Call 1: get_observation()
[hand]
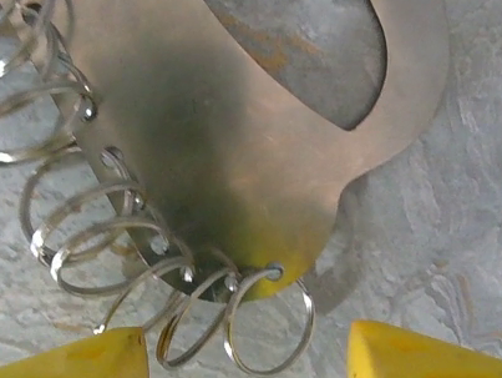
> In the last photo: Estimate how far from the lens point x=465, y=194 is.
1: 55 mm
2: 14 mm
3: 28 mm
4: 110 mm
4
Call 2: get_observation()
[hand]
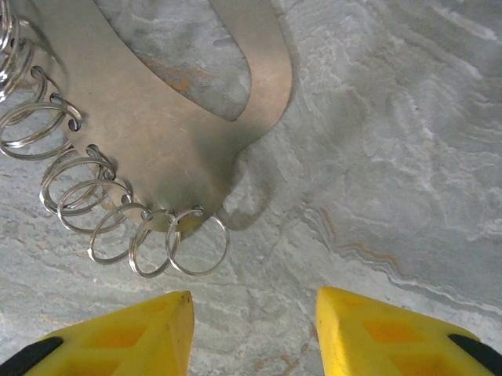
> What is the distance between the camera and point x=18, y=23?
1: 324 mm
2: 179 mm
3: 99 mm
3
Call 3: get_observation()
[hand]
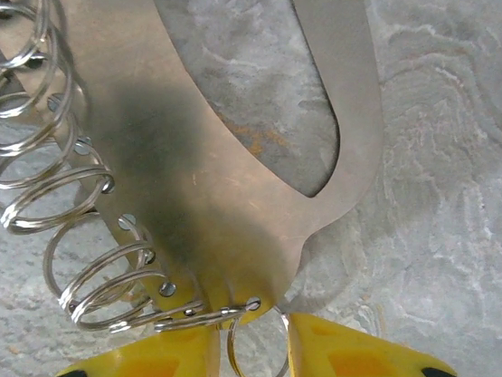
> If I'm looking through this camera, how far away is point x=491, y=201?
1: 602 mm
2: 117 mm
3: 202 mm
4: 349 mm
2
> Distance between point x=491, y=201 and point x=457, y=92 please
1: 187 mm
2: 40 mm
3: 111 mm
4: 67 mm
2
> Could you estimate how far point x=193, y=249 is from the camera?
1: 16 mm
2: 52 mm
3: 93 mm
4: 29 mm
3
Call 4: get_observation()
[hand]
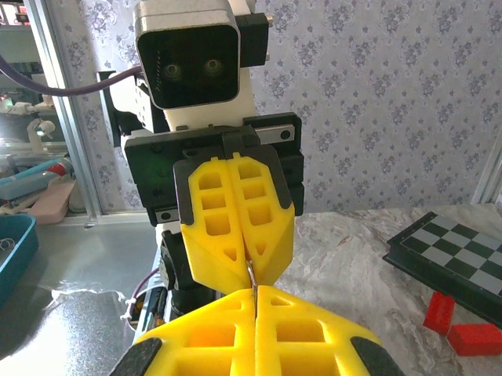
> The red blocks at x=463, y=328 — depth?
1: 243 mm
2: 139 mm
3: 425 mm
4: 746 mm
3
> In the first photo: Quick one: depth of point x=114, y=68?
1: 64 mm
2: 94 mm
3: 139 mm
2
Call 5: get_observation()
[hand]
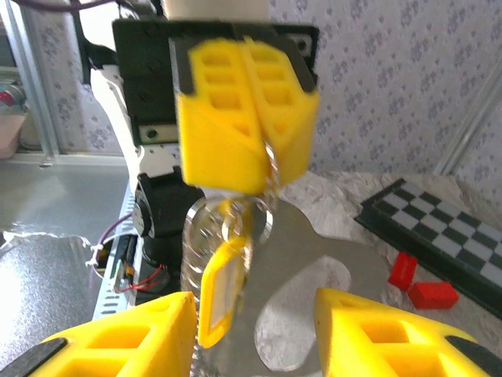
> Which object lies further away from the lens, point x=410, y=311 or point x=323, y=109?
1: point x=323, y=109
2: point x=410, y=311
1
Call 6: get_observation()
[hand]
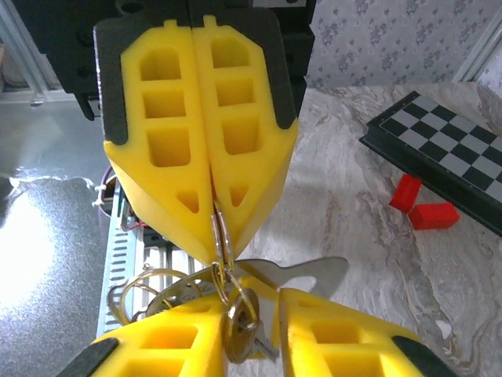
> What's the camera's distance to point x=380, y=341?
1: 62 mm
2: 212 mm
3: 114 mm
1
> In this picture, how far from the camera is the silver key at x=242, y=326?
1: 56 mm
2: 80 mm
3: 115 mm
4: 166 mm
2
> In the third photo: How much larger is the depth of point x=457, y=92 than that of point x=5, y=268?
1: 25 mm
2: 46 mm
1
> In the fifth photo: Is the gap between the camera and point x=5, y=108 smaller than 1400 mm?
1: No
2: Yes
2
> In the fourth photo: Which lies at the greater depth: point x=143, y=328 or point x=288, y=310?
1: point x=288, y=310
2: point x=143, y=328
2
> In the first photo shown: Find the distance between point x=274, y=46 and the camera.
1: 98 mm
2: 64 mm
1
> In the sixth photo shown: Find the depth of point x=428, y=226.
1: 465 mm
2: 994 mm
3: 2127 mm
1
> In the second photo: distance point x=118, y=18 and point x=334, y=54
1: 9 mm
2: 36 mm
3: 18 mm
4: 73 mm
4
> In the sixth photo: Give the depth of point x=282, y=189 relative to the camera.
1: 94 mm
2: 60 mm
1
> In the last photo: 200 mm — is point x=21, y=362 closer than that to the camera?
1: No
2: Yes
1
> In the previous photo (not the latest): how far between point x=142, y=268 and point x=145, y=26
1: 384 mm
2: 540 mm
1
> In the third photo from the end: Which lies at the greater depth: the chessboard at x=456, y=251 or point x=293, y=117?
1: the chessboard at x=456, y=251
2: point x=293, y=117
1
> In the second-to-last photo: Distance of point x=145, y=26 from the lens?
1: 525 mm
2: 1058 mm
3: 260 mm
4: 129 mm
4
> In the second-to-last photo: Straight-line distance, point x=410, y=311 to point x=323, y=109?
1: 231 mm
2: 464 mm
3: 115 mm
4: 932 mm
2
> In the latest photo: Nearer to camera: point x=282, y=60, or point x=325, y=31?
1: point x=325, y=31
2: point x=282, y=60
2
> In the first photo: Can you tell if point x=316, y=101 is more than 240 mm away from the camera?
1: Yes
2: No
2
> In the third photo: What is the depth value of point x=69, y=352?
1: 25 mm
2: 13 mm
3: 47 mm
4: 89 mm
4
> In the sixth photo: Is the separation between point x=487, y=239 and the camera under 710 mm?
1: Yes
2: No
1
